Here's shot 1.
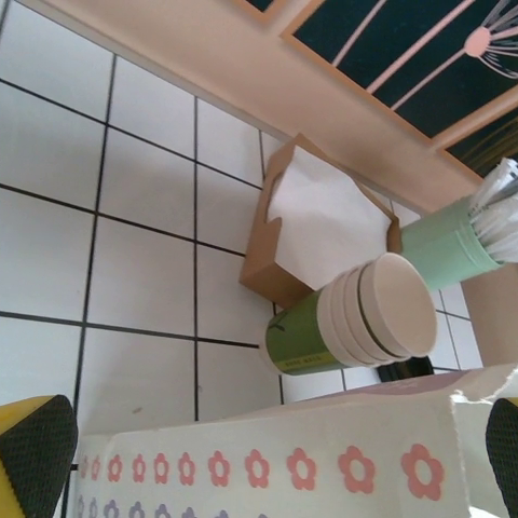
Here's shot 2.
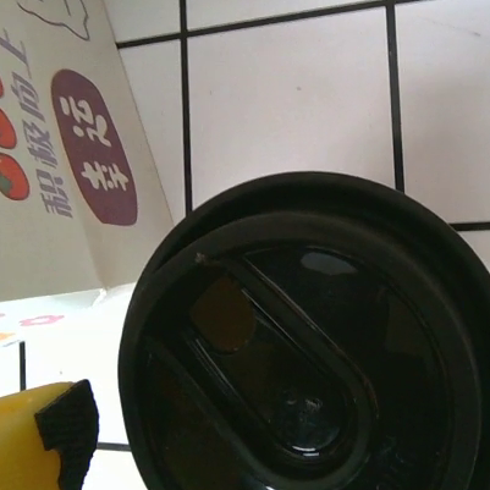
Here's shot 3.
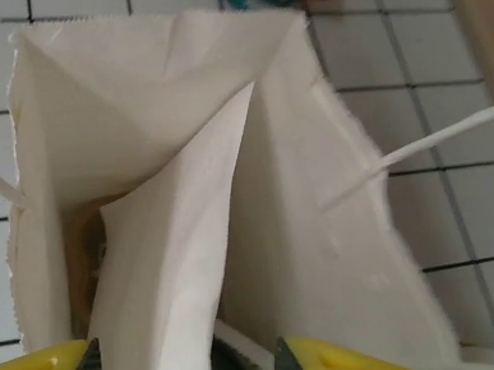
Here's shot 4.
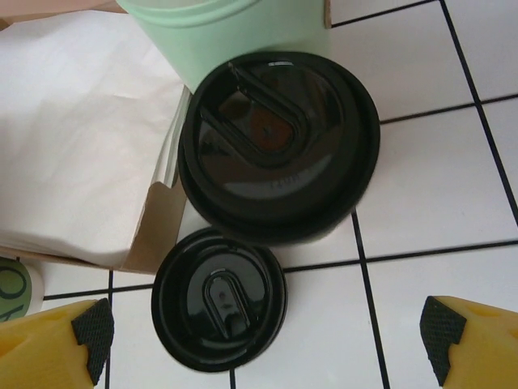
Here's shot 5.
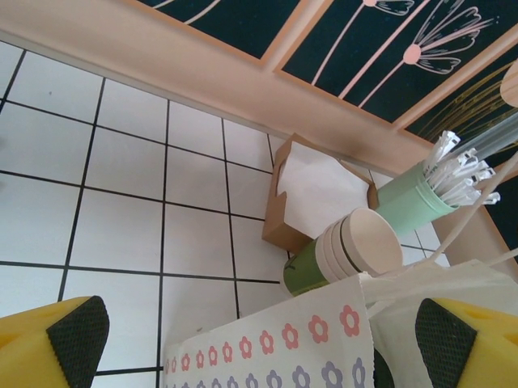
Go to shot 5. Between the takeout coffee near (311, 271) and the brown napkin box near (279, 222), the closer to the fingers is the takeout coffee.
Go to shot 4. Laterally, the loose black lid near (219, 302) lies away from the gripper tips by 3 cm left.
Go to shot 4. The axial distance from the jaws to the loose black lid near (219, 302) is 9 cm.
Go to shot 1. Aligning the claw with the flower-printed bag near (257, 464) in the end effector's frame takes 1 cm left and 7 cm down.
